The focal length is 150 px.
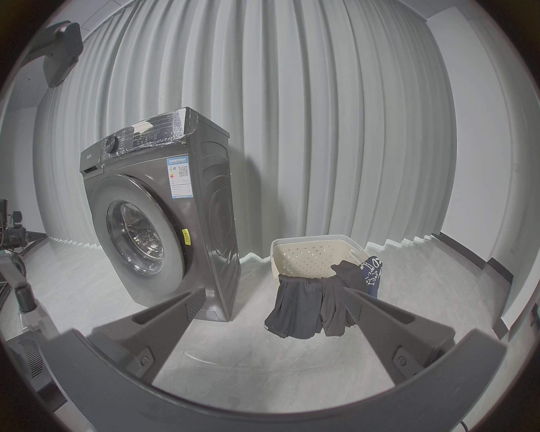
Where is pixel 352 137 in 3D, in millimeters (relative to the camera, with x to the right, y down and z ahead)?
(533, -508, 800)

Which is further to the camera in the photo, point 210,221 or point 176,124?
point 210,221

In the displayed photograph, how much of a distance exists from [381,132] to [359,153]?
238 mm

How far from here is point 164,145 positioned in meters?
0.305

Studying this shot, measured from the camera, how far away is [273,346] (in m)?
0.483

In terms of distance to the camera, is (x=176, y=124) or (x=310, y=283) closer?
(x=176, y=124)

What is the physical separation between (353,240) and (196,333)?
1232 millimetres

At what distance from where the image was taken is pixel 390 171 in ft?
2.995

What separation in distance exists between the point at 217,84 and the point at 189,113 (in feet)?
2.146

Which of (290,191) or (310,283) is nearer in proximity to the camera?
(310,283)

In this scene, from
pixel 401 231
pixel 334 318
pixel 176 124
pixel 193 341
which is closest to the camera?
pixel 176 124

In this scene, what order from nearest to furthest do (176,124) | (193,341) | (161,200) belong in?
1. (176,124)
2. (161,200)
3. (193,341)

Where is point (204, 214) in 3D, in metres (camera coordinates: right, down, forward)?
(-0.195, -0.003, 0.416)

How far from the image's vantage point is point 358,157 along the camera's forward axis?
83.6cm

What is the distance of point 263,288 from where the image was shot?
2.635ft

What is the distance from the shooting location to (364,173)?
92.4 centimetres

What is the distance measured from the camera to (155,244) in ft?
1.669

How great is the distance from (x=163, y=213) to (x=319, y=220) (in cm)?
89.9

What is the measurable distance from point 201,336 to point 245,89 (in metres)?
1.354

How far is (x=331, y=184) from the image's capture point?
0.900 m

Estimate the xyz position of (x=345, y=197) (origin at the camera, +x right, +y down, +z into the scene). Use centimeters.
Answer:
(52.2, -12.8, 94.6)

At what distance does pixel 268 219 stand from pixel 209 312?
2.106ft

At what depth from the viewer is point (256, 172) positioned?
0.864 metres
